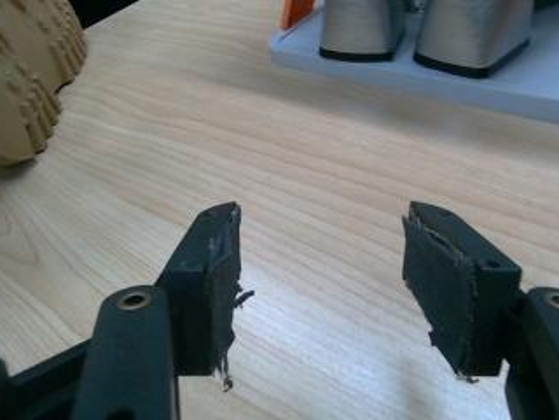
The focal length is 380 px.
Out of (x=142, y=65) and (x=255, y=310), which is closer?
(x=255, y=310)

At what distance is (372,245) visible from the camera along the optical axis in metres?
0.165

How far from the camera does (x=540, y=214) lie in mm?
158

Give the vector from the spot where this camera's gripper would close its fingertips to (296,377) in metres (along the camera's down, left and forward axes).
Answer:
(0.053, 0.006, 0.023)

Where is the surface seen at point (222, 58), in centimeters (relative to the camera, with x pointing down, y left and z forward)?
(-12.8, 4.8, 32.3)

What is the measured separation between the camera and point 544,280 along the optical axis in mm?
139

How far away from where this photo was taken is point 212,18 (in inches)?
15.40

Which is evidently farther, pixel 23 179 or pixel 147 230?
pixel 23 179

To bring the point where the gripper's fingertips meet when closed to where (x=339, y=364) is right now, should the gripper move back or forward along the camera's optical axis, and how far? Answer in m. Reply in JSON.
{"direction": "forward", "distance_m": 0.022}

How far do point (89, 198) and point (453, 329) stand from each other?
0.709 ft

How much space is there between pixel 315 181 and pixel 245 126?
7.3 centimetres

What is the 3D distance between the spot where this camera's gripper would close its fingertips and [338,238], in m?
0.062

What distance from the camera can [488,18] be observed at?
0.634 ft

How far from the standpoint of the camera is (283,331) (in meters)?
0.147

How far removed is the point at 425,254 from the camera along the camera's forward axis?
8.5 centimetres

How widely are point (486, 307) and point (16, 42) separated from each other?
0.351 m

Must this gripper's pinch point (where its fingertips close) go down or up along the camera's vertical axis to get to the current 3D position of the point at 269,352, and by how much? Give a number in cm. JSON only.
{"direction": "down", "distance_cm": 4.7}

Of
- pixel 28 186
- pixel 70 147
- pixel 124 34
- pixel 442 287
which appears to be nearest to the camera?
pixel 442 287

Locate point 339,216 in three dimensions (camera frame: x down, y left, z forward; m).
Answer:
(0.003, -0.029, 0.180)

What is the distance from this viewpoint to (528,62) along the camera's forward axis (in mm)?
216

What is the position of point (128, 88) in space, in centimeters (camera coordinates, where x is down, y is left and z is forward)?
(-10.2, 12.7, 32.2)

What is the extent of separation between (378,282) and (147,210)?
13.0 centimetres

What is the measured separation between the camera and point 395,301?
0.146 metres

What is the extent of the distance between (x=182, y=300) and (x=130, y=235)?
157mm

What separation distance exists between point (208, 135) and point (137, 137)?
0.056 m

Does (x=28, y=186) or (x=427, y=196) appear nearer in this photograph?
(x=427, y=196)

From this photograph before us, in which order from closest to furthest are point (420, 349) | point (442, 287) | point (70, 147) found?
point (442, 287) < point (420, 349) < point (70, 147)
